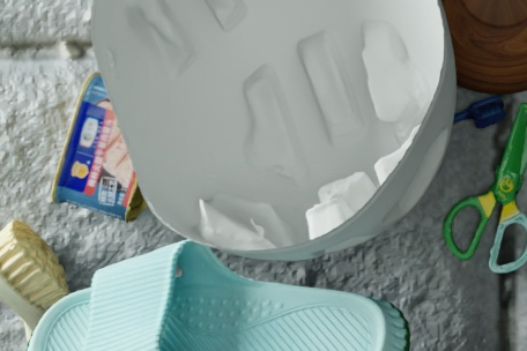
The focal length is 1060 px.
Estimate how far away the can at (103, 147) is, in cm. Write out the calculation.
Endpoints: (97, 73), (98, 212)
Real size: about 10.1 cm
Size in the image = sqrt((98 - 97)^2 + (212 - 73)^2) = 139 px
Distance from the camera = focal length * real size / size in the image = 1060 * 10.1 / 139 = 77.0 cm
